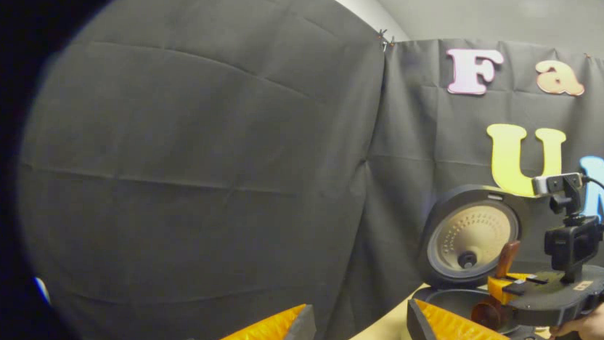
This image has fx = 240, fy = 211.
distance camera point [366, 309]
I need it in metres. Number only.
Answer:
1.000
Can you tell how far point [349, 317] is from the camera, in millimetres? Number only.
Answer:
1006
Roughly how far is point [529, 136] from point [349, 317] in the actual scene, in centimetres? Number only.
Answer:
137.9
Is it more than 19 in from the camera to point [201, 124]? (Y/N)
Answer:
Y
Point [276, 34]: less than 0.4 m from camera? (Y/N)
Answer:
N
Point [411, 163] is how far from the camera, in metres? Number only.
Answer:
0.971
